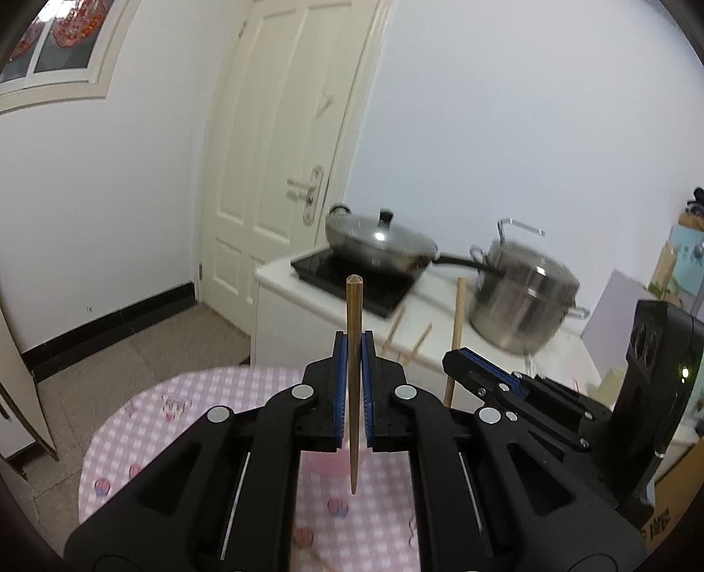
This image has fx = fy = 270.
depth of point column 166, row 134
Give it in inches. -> I'd estimate 41.6 inches.
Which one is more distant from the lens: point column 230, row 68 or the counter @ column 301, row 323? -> I think point column 230, row 68.
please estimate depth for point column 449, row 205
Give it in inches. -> Around 34.1 inches.
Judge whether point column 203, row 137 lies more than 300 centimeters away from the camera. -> no
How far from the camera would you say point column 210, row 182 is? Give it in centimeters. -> Looks like 133.9 centimeters.
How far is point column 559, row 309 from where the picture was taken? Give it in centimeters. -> Close to 50.7 centimeters.
